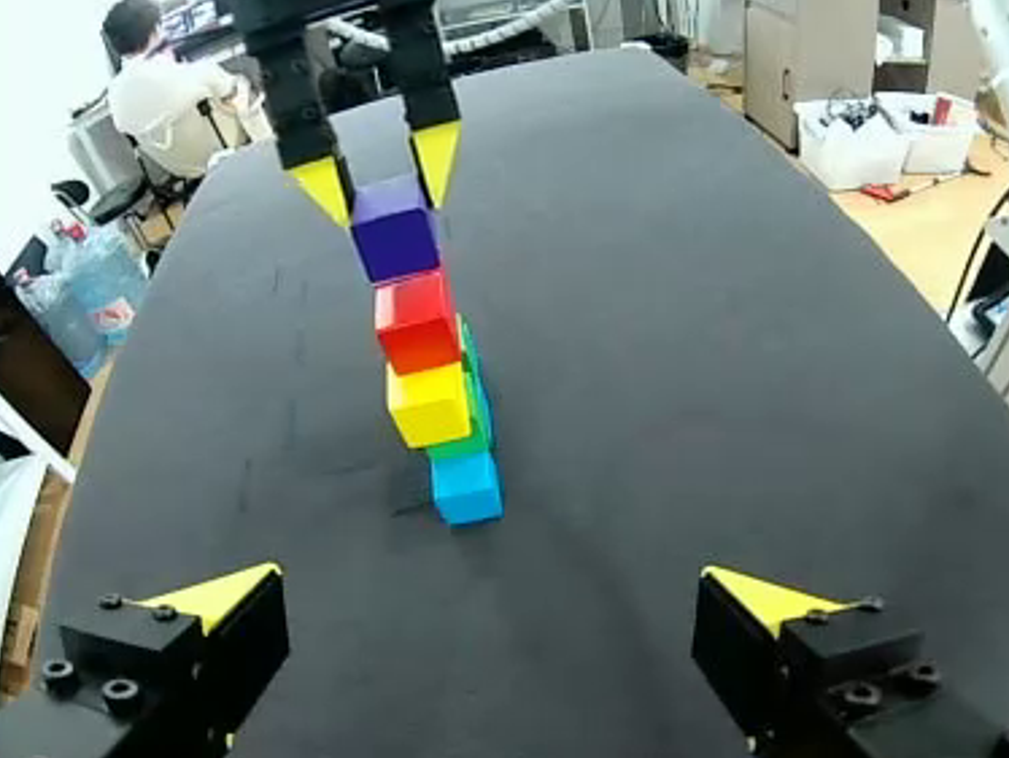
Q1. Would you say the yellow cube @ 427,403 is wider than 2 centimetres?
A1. yes

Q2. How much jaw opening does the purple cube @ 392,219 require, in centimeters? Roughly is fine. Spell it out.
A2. three centimetres

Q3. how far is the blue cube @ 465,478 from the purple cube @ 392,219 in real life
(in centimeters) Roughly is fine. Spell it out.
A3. thirteen centimetres

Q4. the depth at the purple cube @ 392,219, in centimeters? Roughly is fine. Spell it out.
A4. twenty-two centimetres

